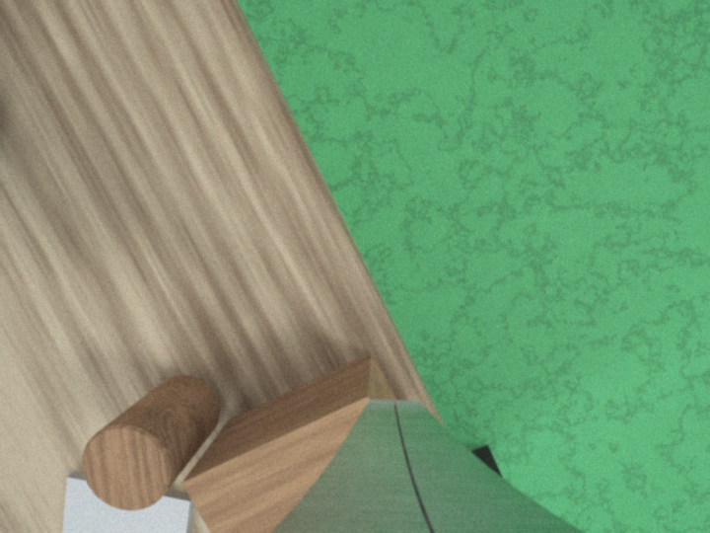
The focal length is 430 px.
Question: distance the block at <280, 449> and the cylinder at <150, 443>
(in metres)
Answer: Around 0.055 m

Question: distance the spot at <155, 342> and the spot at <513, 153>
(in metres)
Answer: Around 0.908 m

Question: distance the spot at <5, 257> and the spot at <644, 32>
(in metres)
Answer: Around 1.162 m

